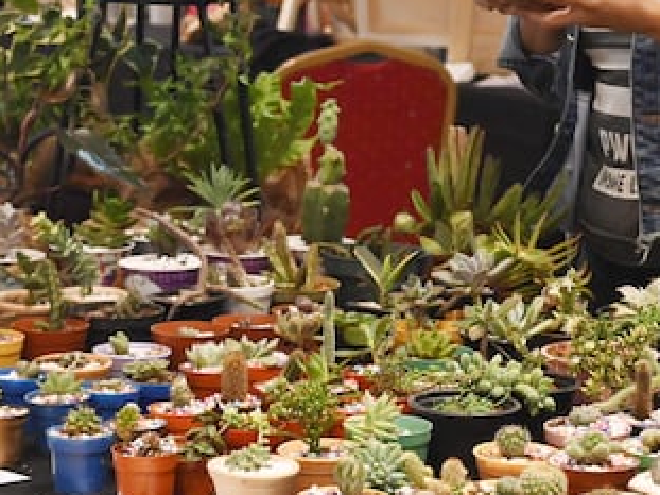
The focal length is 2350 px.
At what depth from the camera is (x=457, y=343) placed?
247 cm

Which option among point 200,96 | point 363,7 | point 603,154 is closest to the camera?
point 603,154

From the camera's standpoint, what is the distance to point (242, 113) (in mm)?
3231

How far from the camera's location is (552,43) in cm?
274

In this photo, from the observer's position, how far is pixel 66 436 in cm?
217

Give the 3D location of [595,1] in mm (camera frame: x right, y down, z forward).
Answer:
(278, -258, 2445)

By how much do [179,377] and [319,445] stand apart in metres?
0.28

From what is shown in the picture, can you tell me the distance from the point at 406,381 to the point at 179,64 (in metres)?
1.09

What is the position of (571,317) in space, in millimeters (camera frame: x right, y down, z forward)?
(246, 71, 2389)

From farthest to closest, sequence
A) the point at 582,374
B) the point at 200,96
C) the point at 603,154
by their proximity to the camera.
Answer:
the point at 200,96, the point at 603,154, the point at 582,374

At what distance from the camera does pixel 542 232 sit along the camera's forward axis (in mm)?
2848

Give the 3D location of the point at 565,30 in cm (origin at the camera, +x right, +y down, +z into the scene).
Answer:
(28, -25, 275)

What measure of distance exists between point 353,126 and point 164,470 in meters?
2.33

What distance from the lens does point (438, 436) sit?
2118 mm

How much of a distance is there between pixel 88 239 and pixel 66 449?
803mm

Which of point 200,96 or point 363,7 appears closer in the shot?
point 200,96

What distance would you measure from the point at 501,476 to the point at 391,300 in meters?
0.64

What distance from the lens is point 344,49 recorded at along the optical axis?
172 inches

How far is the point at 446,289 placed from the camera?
2.65 m

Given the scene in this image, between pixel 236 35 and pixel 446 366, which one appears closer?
pixel 446 366

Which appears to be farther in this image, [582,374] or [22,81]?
[22,81]

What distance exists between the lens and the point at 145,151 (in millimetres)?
3216

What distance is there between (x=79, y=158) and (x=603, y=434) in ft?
4.57
